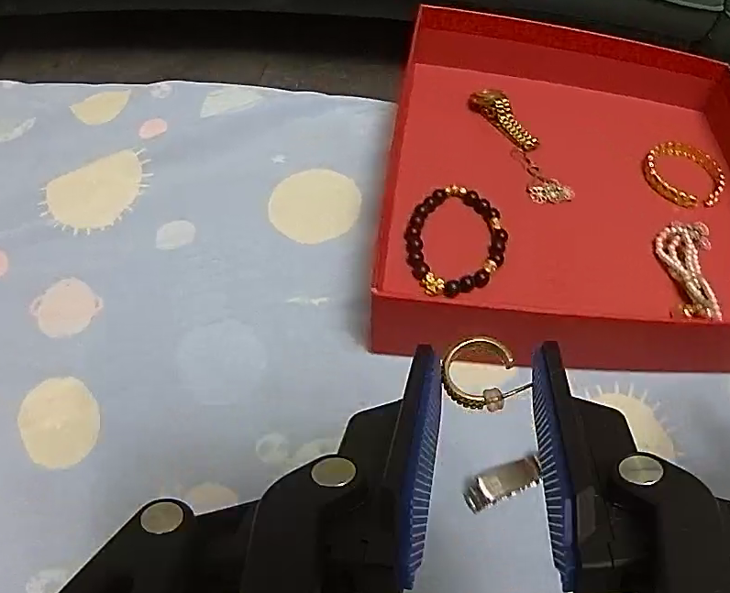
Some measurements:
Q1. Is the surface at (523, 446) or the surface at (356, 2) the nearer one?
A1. The surface at (523, 446).

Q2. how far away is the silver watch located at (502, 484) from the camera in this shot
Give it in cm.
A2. 22 centimetres.

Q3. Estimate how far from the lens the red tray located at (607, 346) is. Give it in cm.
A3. 23 centimetres.

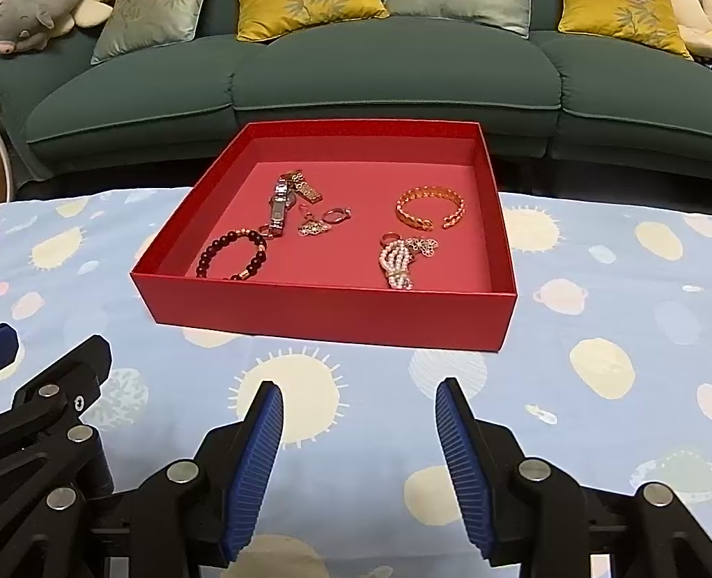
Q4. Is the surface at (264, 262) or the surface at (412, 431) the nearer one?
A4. The surface at (412, 431).

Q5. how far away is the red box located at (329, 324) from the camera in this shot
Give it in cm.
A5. 26 centimetres.

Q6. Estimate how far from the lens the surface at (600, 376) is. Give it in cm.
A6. 23 centimetres.

